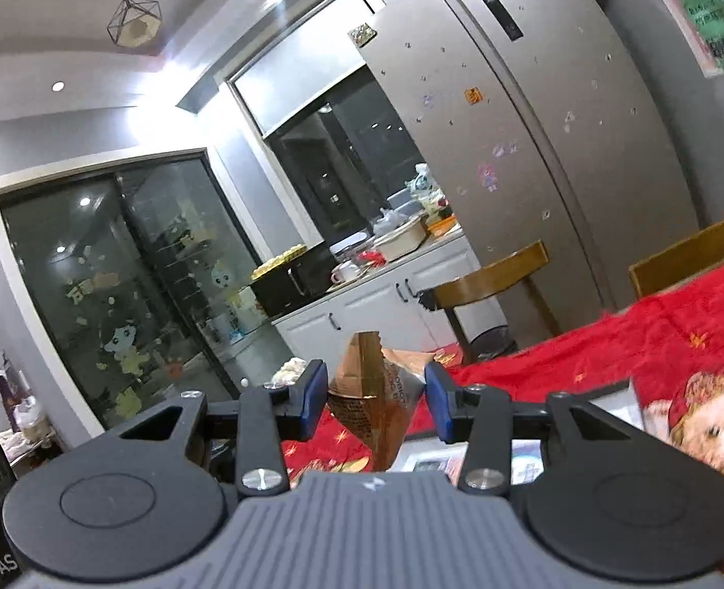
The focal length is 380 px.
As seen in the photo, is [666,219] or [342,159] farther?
[342,159]

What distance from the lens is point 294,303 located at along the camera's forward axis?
227.8 centimetres

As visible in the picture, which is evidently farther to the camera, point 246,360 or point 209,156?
point 209,156

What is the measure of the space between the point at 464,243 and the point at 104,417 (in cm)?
189.9

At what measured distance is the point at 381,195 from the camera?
233.2 cm

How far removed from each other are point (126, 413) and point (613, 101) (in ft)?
7.917

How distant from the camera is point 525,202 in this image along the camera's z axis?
1.275 metres

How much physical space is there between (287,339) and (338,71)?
1.730m

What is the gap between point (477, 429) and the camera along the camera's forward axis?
75 mm

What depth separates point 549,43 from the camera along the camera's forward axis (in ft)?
3.321

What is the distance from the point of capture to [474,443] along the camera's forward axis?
0.229 ft

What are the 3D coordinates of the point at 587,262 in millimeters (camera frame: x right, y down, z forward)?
(852, -113, 1259)

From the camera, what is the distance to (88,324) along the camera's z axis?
1.467m

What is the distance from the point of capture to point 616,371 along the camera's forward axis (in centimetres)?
39.6

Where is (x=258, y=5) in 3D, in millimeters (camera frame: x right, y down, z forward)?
(-638, -1711, 1733)

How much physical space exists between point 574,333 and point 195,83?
2.704 metres

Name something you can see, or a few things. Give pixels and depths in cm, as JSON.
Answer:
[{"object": "dark-framed tray", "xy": [623, 405], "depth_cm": 32.7}]
